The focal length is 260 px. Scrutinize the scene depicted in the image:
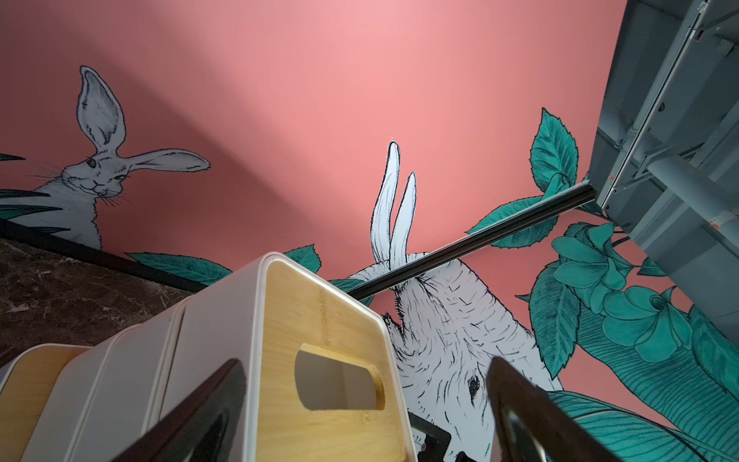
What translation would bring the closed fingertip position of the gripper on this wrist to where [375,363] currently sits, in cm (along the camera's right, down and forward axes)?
(1.1, 6.1, 12.6)

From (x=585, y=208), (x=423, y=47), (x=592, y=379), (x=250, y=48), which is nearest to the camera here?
(x=250, y=48)

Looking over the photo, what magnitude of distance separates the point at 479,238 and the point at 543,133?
1.008ft

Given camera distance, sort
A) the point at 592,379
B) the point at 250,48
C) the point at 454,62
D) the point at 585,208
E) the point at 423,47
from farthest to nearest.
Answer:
1. the point at 585,208
2. the point at 592,379
3. the point at 454,62
4. the point at 423,47
5. the point at 250,48

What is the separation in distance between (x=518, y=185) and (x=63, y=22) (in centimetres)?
79.3

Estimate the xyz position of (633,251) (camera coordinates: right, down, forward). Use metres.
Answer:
(0.615, 0.060, 0.588)

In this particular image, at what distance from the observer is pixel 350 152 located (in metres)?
0.47

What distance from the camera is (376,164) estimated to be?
50.2 cm

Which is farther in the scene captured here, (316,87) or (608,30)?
(608,30)

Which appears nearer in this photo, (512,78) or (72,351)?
(72,351)

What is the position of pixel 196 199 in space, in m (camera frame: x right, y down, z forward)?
(-0.295, -0.041, 0.459)

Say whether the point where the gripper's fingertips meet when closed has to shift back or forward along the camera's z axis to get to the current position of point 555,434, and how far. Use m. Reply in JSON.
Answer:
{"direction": "back", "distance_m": 0.033}

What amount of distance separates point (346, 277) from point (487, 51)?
2.020 feet

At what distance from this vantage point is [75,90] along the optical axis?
1.011ft

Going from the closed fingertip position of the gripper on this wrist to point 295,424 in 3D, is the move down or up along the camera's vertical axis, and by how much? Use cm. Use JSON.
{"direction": "down", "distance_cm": 3.6}

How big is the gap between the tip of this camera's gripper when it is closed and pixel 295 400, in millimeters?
52

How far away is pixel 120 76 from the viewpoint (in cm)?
30.8

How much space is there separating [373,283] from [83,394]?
72.9cm

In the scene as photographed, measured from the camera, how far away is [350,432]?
15.3 cm

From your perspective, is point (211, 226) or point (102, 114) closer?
point (102, 114)

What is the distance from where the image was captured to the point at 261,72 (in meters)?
0.34

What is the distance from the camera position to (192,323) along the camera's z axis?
5.54 inches

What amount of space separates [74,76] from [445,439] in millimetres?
552

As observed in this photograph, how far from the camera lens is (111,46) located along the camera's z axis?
0.29 metres

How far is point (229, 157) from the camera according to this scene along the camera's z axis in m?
0.42

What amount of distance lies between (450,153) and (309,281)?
1.436ft

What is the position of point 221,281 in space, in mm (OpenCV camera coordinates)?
(-81, 31, 149)
